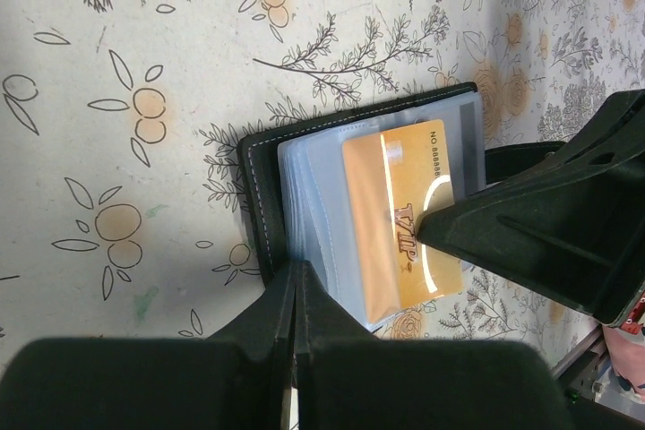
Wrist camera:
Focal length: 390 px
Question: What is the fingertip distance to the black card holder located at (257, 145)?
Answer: Approximately 49 mm.

